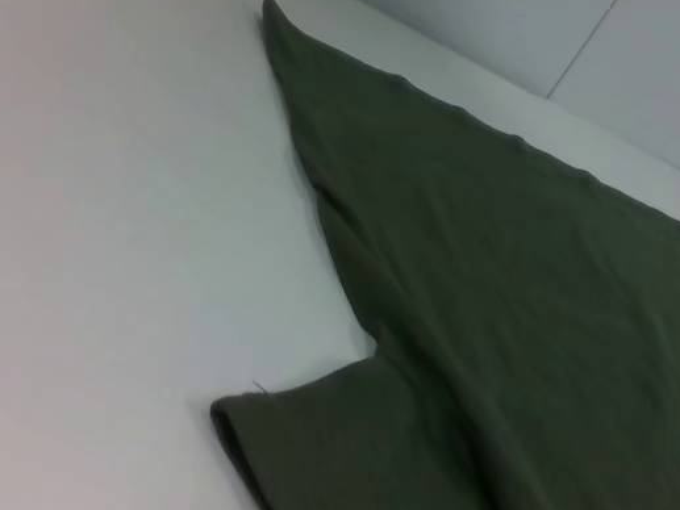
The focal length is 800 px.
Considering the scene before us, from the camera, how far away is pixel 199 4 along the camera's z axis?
0.578 metres

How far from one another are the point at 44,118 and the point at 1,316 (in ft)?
0.423

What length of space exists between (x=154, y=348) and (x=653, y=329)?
0.371 meters

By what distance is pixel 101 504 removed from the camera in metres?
0.195

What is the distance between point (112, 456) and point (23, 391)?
0.029 m

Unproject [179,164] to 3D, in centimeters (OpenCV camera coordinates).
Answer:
(-7.2, -4.0, 36.0)

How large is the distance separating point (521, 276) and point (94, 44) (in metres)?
0.268

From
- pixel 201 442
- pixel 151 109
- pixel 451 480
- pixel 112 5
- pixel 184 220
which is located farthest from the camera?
pixel 112 5

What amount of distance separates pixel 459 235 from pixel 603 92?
683 millimetres

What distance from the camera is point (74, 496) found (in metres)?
0.193

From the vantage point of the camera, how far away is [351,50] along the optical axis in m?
0.707

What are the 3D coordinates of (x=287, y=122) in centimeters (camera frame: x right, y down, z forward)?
(-3.1, -7.9, 47.6)

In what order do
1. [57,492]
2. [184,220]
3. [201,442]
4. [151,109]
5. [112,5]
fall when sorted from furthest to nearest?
[112,5] > [151,109] > [184,220] > [201,442] > [57,492]

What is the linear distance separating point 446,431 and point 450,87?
56.8 cm

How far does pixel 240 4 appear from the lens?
637 millimetres

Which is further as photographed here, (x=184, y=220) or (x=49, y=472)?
(x=184, y=220)

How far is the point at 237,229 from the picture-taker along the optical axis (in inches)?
13.30

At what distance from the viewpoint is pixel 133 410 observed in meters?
0.225

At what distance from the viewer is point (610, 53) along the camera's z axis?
102.9 centimetres

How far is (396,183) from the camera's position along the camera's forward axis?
485mm

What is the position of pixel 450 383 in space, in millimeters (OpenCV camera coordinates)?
(42, 49, 306)

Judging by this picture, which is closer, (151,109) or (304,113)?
(151,109)

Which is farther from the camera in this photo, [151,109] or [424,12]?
[424,12]
